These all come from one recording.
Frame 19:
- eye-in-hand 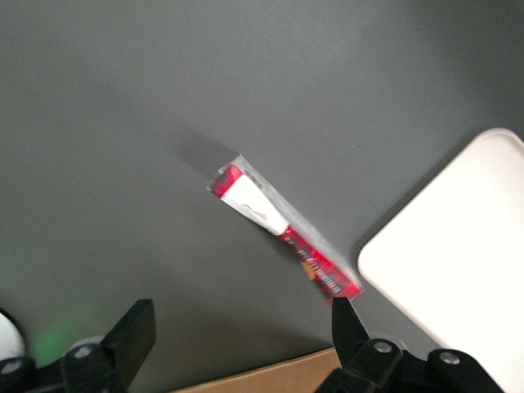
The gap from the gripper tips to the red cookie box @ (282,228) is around 18.6 cm.
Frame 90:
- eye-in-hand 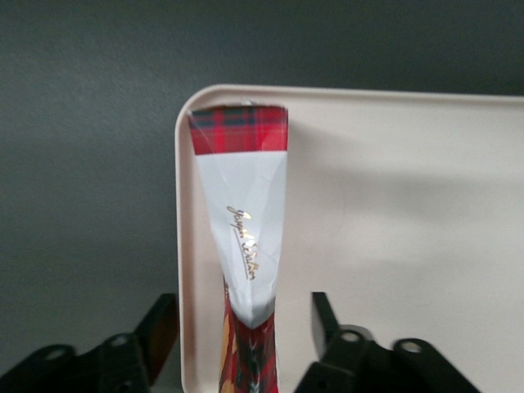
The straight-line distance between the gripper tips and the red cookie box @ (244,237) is 4.6 cm.
